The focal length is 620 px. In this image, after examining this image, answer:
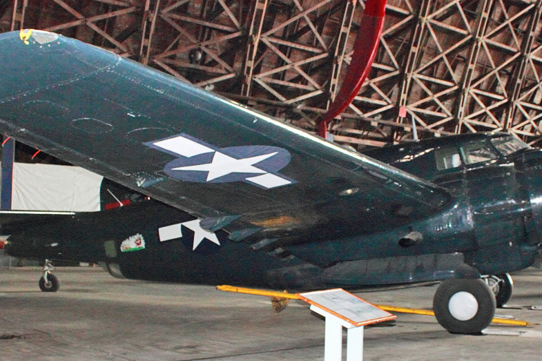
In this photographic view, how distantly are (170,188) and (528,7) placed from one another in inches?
928

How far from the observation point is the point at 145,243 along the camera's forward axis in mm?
8627

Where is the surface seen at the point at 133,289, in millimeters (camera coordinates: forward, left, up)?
(13045, 2904, -2312)

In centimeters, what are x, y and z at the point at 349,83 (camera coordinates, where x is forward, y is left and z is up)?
(1813, -231, 283)

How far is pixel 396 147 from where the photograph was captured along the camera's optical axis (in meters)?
7.61

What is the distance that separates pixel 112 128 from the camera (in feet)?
15.4

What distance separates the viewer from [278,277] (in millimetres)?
7737

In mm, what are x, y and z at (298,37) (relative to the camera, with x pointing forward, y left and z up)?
(22147, -990, 5072)

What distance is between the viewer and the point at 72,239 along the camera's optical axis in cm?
966

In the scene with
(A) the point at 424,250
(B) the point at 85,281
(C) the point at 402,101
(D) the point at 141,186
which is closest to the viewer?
(D) the point at 141,186

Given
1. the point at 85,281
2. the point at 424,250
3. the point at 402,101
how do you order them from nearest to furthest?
the point at 424,250 → the point at 85,281 → the point at 402,101

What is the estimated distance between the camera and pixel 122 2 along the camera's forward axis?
17783 mm

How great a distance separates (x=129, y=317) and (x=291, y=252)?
2502 millimetres

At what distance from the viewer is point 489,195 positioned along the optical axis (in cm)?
669

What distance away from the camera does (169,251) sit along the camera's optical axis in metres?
8.38

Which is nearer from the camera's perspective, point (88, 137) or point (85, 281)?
point (88, 137)

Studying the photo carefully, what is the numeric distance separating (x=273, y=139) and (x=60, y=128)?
1611 mm

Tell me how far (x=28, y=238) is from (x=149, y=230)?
9.19 feet

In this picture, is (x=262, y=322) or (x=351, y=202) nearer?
(x=351, y=202)

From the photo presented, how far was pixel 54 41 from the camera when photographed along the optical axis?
146 inches

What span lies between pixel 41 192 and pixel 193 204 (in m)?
13.0

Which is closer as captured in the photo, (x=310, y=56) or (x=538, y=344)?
(x=538, y=344)

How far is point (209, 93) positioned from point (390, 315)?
2009 mm
